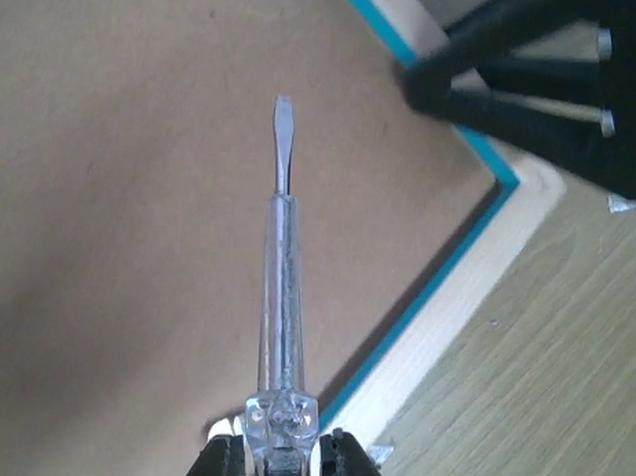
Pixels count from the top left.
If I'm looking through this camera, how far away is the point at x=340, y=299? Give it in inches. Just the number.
7.1
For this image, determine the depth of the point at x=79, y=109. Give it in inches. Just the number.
6.1
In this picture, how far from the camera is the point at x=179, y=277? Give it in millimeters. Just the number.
160
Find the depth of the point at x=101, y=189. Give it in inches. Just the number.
6.0
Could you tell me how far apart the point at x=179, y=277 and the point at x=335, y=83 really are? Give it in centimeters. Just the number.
8.5
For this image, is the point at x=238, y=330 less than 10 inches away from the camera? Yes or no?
Yes
